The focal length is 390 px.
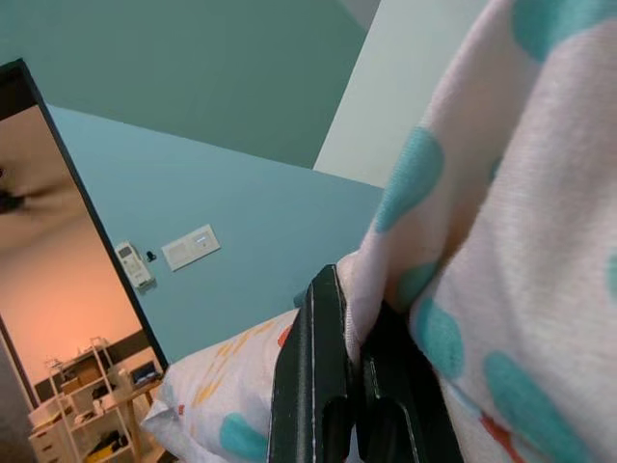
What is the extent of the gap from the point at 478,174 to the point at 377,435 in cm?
4.6

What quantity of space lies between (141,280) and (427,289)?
1.16 meters

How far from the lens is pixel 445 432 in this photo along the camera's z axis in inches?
2.46

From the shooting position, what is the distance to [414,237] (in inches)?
2.55

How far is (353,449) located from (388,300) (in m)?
0.03

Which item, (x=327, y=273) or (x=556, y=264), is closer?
(x=556, y=264)

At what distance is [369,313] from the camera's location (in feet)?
0.23

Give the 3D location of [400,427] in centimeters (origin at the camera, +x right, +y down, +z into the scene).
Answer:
(1.5, 3.2, 6.3)

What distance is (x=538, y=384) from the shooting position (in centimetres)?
5.8

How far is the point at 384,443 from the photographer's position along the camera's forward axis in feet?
0.22

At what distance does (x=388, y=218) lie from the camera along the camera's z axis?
6.3 cm

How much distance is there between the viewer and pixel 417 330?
0.230 feet

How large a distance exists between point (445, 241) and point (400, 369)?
0.076 ft

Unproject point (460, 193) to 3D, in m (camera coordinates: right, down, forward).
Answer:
(0.024, -0.005, 0.062)

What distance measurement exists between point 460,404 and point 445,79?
0.171 feet

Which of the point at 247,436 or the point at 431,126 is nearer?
the point at 431,126

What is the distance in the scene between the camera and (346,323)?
7.2 cm

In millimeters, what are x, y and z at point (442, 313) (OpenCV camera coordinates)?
(22, 14, 65)

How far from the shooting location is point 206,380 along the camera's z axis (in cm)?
15.3

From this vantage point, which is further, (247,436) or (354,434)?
(247,436)
